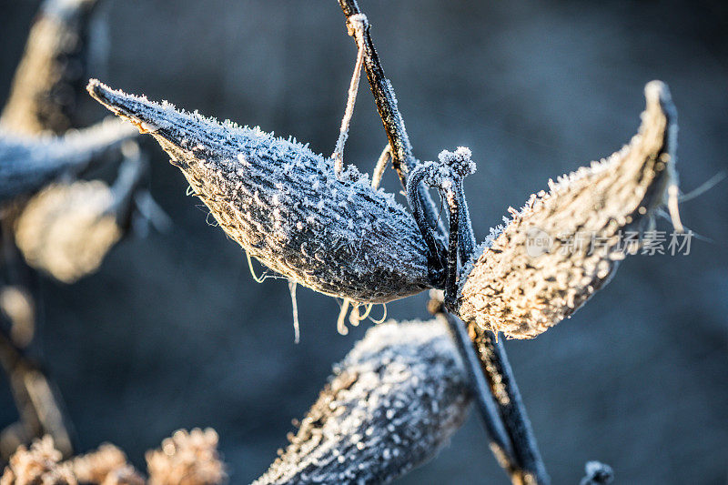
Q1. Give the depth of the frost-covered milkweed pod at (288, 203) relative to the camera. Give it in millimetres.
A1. 200 millimetres.

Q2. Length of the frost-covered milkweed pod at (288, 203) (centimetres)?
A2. That's around 9.0 centimetres.

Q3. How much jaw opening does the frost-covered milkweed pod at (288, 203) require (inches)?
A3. Around 1.1 inches, I'd say.

